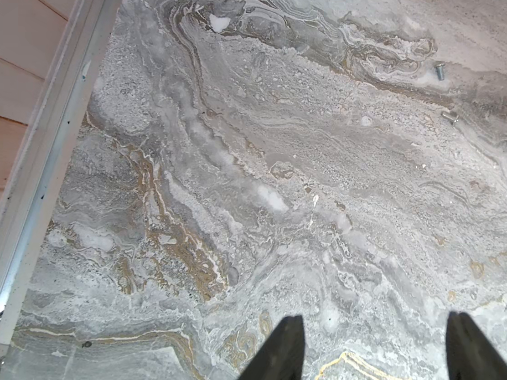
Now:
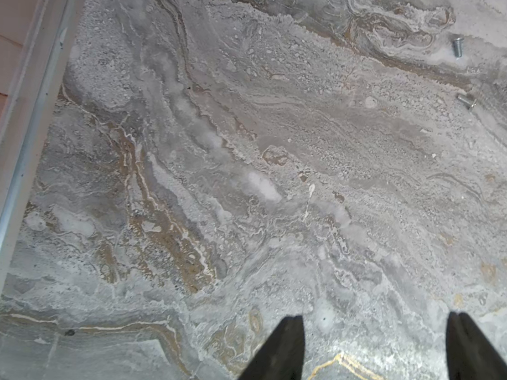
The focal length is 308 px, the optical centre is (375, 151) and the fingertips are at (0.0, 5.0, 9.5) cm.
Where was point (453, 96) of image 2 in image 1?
[438, 113]
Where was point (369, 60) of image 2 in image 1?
[364, 84]
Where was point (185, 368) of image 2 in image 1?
[199, 374]
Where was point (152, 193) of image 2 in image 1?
[169, 208]
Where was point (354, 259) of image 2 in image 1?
[355, 261]
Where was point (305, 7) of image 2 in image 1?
[307, 41]
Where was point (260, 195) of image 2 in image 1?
[268, 206]
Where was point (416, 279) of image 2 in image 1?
[412, 278]
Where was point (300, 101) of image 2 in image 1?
[304, 122]
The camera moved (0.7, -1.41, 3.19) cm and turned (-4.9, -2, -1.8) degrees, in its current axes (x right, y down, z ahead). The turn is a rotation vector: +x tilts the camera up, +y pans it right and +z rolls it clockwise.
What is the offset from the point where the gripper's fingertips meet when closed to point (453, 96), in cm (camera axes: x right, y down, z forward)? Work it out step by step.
In image 1: (438, 113)
Lens distortion: small
Without the rotation = (438, 113) rotated by (4.9, 2, 1.8) degrees = (452, 88)
Shift in y = 88 − 96 = -8 px, too small to triangulate
Depth by eye ≈ 27.1 cm
Right of the camera ≈ 6.9 cm
Down from the camera ≈ -4.5 cm
From the fingertips = (right, down, depth) − fingertips = (6.9, -4.5, 27.1) − (0.0, 5.0, 9.5) = (6.9, -9.5, 17.6) cm
Between the fingers? no
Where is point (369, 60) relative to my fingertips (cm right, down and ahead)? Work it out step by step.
In image 1: (364, 84)
Lens distortion: small
Without the rotation = (364, 84) rotated by (4.9, 2, 1.8) degrees = (377, 56)
Shift in x = 377 − 369 = 8 px, too small to triangulate
Depth by eye ≈ 27.2 cm
Right of the camera ≈ -0.5 cm
Down from the camera ≈ -7.5 cm
From the fingertips = (right, down, depth) − fingertips = (-0.5, -7.5, 27.2) − (0.0, 5.0, 9.5) = (-0.5, -12.5, 17.7) cm
Between the fingers? no
